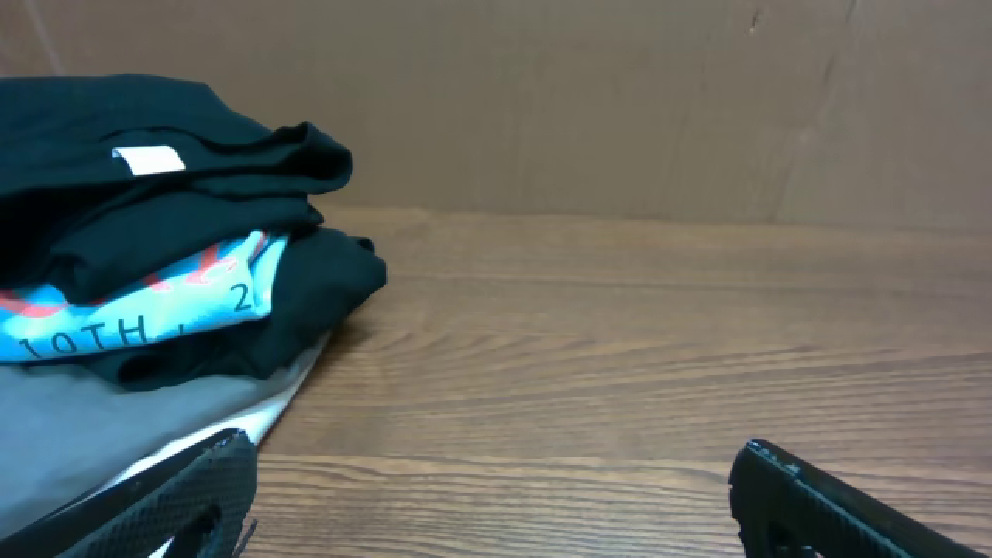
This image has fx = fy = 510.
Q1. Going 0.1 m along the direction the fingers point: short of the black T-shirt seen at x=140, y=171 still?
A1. Yes.

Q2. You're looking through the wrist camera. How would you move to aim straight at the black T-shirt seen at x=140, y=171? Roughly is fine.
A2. Left 0.19 m, up 0.01 m.

